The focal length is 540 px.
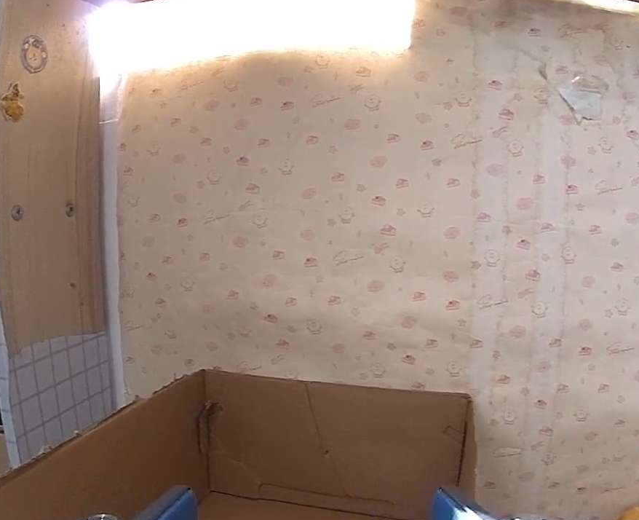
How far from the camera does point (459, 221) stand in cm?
37.8

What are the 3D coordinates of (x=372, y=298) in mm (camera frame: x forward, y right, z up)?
(396, 39, -28)

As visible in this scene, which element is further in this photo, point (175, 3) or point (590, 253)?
point (175, 3)

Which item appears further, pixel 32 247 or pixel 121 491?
pixel 32 247

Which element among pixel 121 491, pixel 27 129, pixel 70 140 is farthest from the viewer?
pixel 70 140

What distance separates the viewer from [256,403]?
0.42m

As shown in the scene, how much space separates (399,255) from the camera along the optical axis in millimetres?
390

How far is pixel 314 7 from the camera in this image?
0.39 metres

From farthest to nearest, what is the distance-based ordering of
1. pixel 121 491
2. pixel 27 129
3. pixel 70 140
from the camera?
pixel 70 140
pixel 27 129
pixel 121 491

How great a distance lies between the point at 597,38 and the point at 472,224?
0.581 feet

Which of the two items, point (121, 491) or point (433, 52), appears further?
point (433, 52)

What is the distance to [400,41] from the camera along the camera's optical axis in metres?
0.38

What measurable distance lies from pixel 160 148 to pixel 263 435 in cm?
24.9

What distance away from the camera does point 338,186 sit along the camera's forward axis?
1.311ft

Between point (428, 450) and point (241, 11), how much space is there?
37.7cm

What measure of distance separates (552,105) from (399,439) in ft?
0.91

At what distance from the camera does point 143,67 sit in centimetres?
42.4

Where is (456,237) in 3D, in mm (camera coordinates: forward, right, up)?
(378, 97, 18)

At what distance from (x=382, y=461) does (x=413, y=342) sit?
97 mm

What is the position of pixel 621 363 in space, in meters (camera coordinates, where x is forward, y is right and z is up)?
(0.358, 0.228, -0.069)

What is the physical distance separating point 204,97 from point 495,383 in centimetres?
31.5

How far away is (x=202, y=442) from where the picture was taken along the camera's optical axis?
1.397 feet

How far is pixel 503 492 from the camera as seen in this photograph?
15.29 inches
